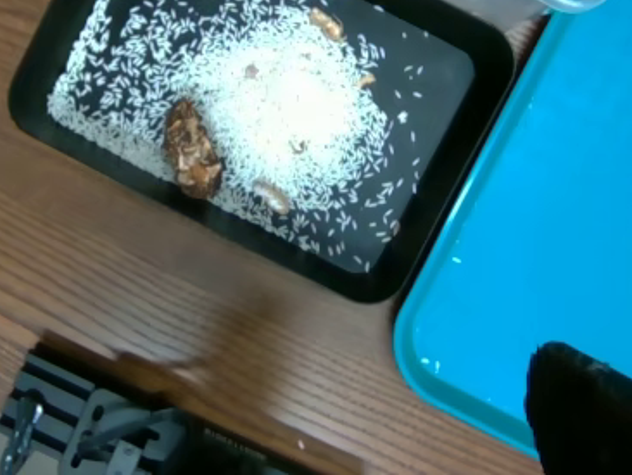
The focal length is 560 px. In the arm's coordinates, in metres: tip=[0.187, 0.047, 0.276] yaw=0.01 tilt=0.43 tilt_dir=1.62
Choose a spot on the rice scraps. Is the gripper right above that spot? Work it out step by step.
Rice scraps: at (287, 113)
Going straight down, the gripper lands at: (268, 206)
Gap right in the image ≈ 0.013 m
Gap up in the image ≈ 0.062 m
Image right, in the arm's axes = (cos(yaw), sin(yaw)) = (cos(0.01), sin(0.01)) = (1.000, 0.010)
Image up, in the arm's axes = (-sin(yaw), cos(yaw)) = (-0.010, 1.000)
Move = gap right × image right + gap up × image up = 0.013 × (1.000, 0.010) + 0.062 × (-0.010, 1.000) = (0.012, 0.062) m
Target = tip + move = (0.187, 0.047) + (0.012, 0.062) = (0.199, 0.109) m
Length of the move = √(0.012² + 0.062²) = 0.063 m
Lined up (within 0.02 m)? 0.063 ≥ 0.02, so no
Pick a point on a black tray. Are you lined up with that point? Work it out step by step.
Black tray: at (40, 97)
Going straight down, the gripper lands at: (268, 206)
Gap right in the image ≈ -0.153 m
Gap up in the image ≈ 0.072 m
Image right, in the arm's axes = (cos(yaw), sin(yaw)) = (cos(0.01), sin(0.01)) = (1.000, 0.010)
Image up, in the arm's axes = (-sin(yaw), cos(yaw)) = (-0.010, 1.000)
Move = gap right × image right + gap up × image up = -0.153 × (1.000, 0.010) + 0.072 × (-0.010, 1.000) = (-0.154, 0.070) m
Target = tip + move = (0.187, 0.047) + (-0.154, 0.070) = (0.033, 0.117) m
Length of the move = √((-0.154)² + 0.070²) = 0.169 m
Lined up (within 0.02 m)? 0.169 ≥ 0.02, so no
